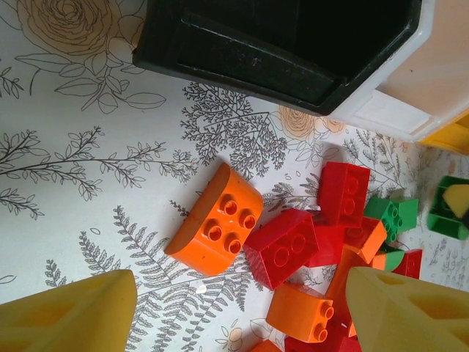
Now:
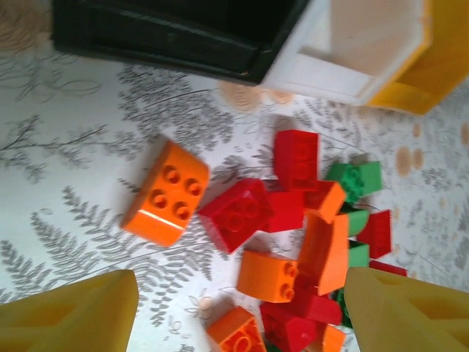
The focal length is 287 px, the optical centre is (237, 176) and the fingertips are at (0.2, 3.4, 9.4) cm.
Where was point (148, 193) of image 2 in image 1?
[203, 222]
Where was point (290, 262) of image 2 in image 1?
[327, 301]
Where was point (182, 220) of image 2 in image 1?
[233, 253]
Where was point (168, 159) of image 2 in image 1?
[227, 187]
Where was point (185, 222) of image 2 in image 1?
[234, 255]
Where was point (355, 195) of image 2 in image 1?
[393, 233]
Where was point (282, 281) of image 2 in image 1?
[316, 320]
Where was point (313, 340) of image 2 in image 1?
out of view
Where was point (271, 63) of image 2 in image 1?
[347, 97]
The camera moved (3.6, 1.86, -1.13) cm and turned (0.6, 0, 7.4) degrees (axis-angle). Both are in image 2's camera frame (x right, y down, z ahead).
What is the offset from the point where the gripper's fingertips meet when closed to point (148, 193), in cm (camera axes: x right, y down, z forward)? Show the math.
In image 1: (203, 222)
Lens distortion: small
With the camera's turn undone = (203, 222) rotated by (-0.6, 0, -7.4) degrees = (209, 229)
Shift in x = 209 - 148 = 61 px
Pixels from centre = 209 - 237 = -28 px
Depth = (focal length * move right - pixels from centre * move ahead) / shift = (287 * 3.6 - (-28) * (-1.13)) / 61 = (1033.2 - 31.64) / 61 = 1001.56 / 61 = 16.4 cm
Right of the camera = (x - centre x) * depth / focal length = (148 - 237) * 16.4 / 287 = -5.1 cm
Down from the camera = (y - centre y) * depth / focal length = (193 - 176) * 16.4 / 287 = 1.0 cm
Offset = (right, down, depth) - fingertips = (-5.1, 1.0, 16.4) - (0.2, 3.4, 9.4) = (-5.3, -2.4, 7.0) cm
Between the fingers? no
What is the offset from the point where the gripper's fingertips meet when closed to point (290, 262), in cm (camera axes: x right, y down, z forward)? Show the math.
In image 1: (327, 301)
Lens distortion: small
With the camera's turn undone = (327, 301) rotated by (-0.6, 0, -7.4) degrees = (343, 292)
Shift in x = 343 - 290 = 53 px
Pixels from centre = 343 - 237 = 106 px
Depth = (focal length * move right - pixels from centre * move ahead) / shift = (287 * 3.6 - 106 * (-1.13)) / 53 = (1033.2 - (-119.78)) / 53 = 1152.98 / 53 = 21.8 cm
Right of the camera = (x - centre x) * depth / focal length = (290 - 237) * 21.8 / 287 = 4.0 cm
Down from the camera = (y - centre y) * depth / focal length = (262 - 176) * 21.8 / 287 = 6.5 cm
Offset = (right, down, depth) - fingertips = (4.0, 6.5, 21.8) - (0.2, 3.4, 9.4) = (3.8, 3.1, 12.4) cm
Between the fingers? no
